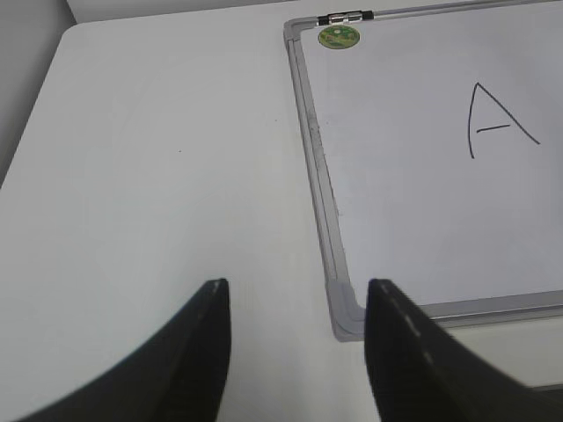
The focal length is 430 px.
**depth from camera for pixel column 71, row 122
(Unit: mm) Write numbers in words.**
five hundred nineteen millimetres

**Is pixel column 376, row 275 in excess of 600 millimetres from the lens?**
no

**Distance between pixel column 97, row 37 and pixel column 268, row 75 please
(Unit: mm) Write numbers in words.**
two hundred seventy-three millimetres

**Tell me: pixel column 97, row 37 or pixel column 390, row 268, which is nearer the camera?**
pixel column 390, row 268

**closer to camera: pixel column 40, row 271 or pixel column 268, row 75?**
pixel column 40, row 271

